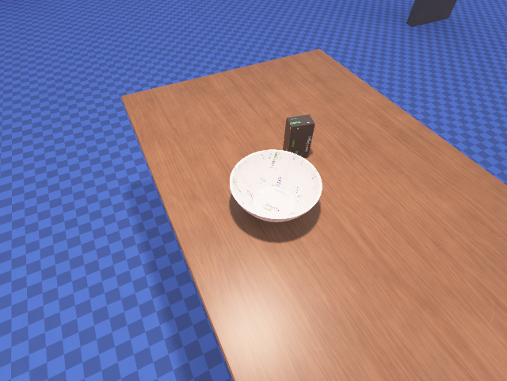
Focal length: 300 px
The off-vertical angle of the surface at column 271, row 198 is 90°.
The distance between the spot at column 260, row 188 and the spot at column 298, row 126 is 4.8 inches.
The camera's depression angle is 50°.
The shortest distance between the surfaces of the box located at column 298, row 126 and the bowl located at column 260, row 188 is 1.3 inches.
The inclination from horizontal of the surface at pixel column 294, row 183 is 54°.
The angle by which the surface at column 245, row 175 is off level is 59°.
